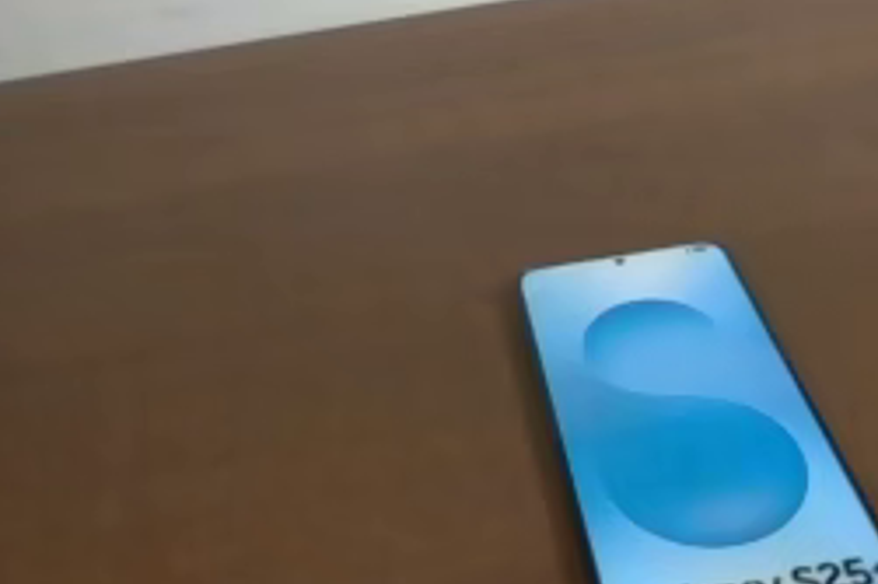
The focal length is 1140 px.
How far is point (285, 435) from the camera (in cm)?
36.3
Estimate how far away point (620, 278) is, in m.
0.40
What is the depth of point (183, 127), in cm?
55.8
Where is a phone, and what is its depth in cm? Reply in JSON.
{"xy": [743, 564], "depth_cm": 29.0}
